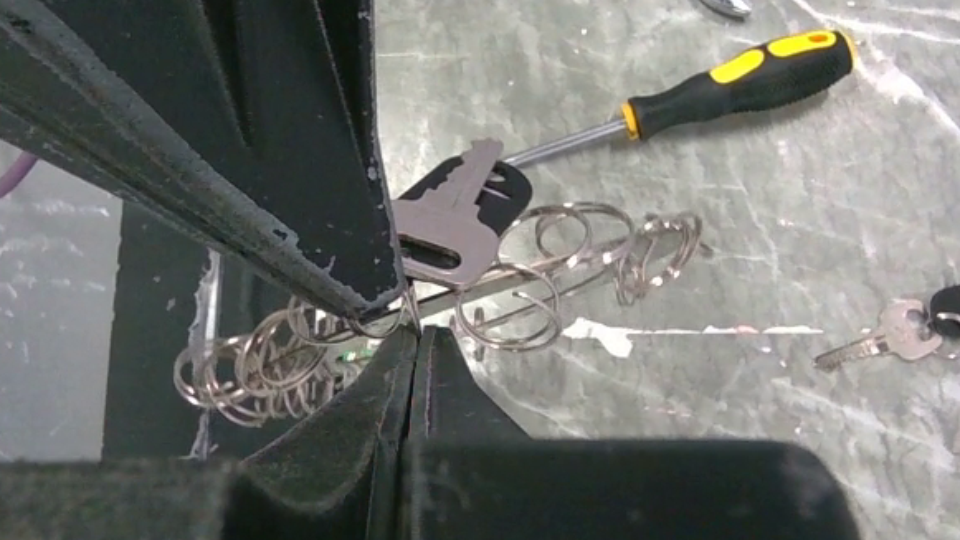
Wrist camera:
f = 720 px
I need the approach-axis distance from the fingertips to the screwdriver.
Measured along the approach axis, the fingertips are short of the screwdriver by 7.1 inches.

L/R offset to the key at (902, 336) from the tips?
The off-center distance of the key at (902, 336) from the gripper centerline is 7.9 inches right.

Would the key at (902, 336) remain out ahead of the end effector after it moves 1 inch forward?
yes

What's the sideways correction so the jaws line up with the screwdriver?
The left-right offset of the screwdriver with respect to the end effector is 6.1 inches right.

